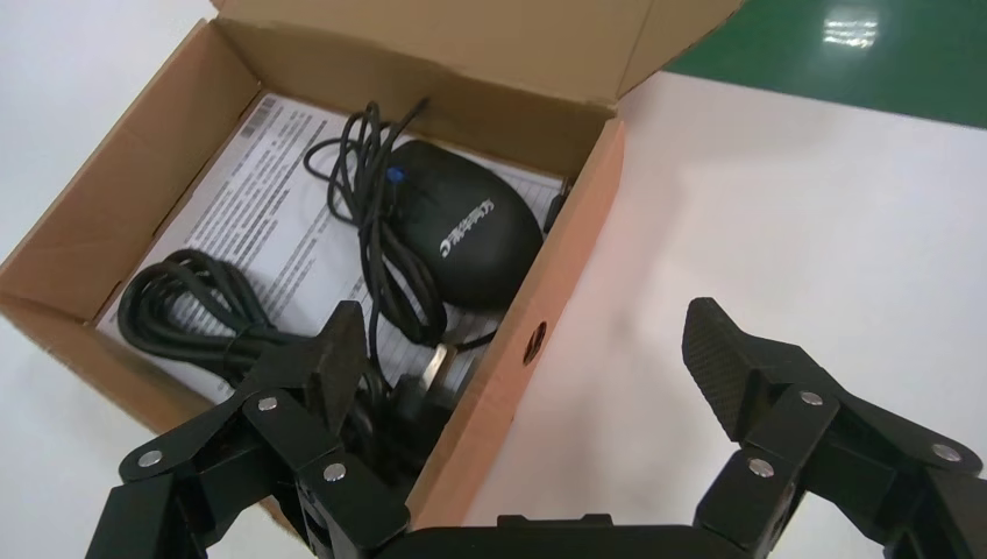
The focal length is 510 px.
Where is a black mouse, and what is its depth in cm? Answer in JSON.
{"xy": [463, 221], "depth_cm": 20.9}
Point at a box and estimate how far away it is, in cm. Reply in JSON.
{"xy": [523, 66], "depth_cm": 21.1}
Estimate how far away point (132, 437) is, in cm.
24.8
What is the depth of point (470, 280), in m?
0.207
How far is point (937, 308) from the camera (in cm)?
19.4
